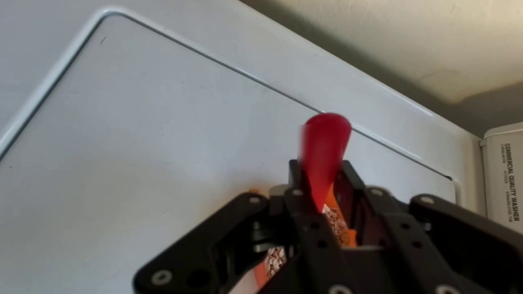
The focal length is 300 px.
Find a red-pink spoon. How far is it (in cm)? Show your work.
Position in the image: (327, 129)
Edge pixels: (301, 155), (340, 166)
Size in the image = sqrt((340 - 301)^2 + (166 - 155)^2) = 41 px
Physical size: about 2.2 cm
Distance from the camera = focal length * physical size / size in the image = 300 * 2.2 / 41 = 16.1 cm
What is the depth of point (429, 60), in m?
0.425
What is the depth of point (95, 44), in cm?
25.1
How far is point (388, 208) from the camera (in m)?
0.116
